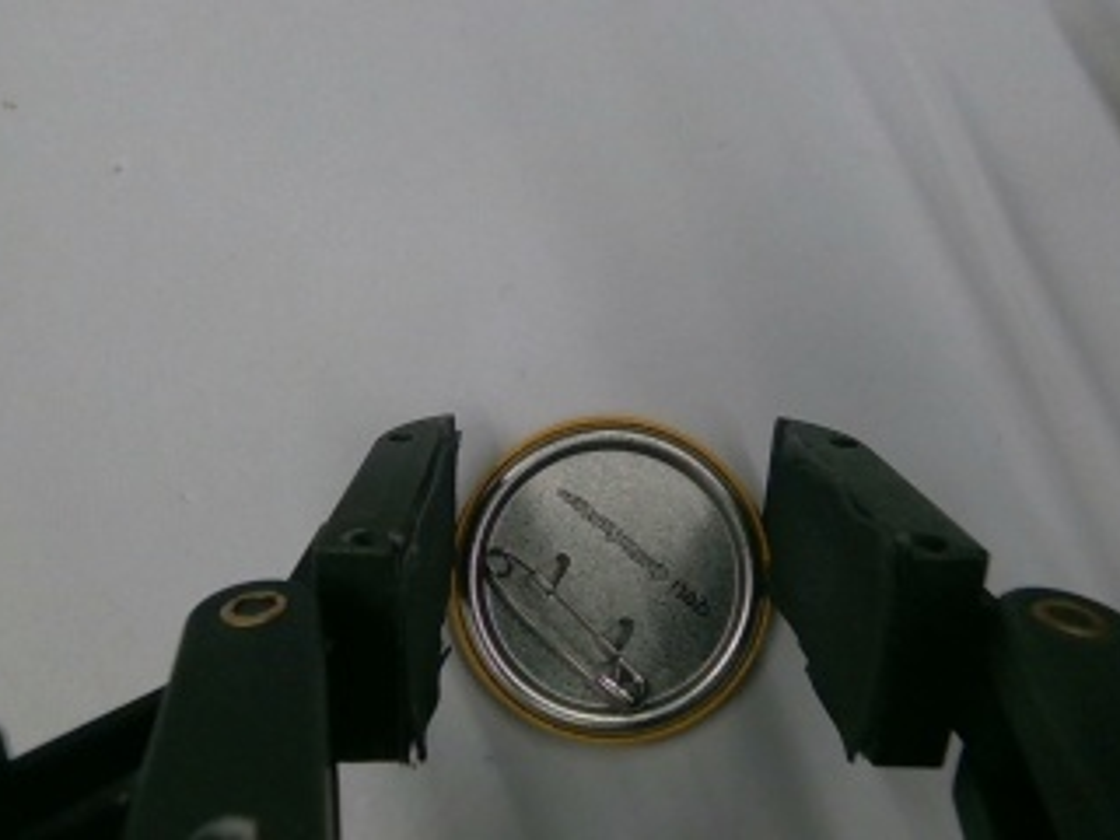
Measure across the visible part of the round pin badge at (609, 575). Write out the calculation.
True size ≈ 4.3 cm
Opposite edges: (609, 421), (609, 740)
Apparent size = 740 - 421 = 319 px
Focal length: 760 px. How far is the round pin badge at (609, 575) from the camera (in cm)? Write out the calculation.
Distance = focal length * true size / apparent size = 760 * 4.3 / 319 = 10.2 cm
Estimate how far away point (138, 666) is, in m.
0.105
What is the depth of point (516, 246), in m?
0.121
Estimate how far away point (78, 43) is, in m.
0.131
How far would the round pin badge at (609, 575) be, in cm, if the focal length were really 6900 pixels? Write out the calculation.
Distance = focal length * true size / apparent size = 6900 * 4.3 / 319 = 93.0 cm
